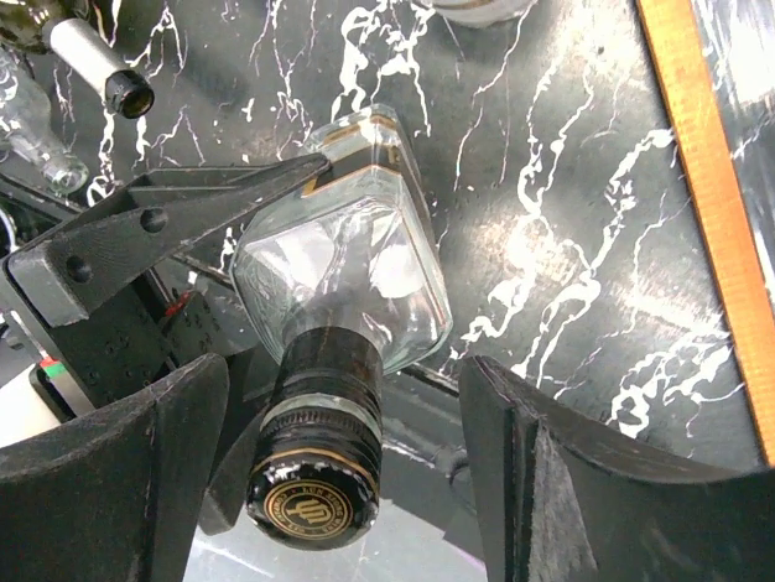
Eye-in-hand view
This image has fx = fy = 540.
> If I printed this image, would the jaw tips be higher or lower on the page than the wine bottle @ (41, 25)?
lower
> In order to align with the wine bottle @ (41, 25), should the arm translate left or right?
left
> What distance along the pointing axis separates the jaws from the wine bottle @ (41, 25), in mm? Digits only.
280
